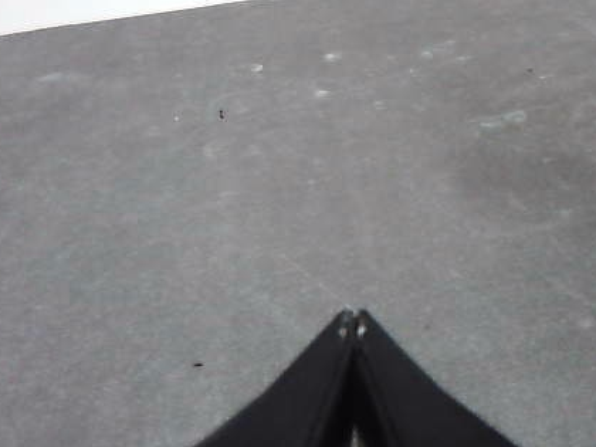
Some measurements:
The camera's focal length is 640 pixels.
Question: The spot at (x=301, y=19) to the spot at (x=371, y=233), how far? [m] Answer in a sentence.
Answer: The spot at (x=301, y=19) and the spot at (x=371, y=233) sit about 0.346 m from each other.

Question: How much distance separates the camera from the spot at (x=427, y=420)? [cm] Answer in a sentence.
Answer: The z-distance from the camera to the spot at (x=427, y=420) is 8.6 cm.

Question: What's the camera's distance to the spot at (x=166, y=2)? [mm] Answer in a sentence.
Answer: The spot at (x=166, y=2) is at a depth of 690 mm.

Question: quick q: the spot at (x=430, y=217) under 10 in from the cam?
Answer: no

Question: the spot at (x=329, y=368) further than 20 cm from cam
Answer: no

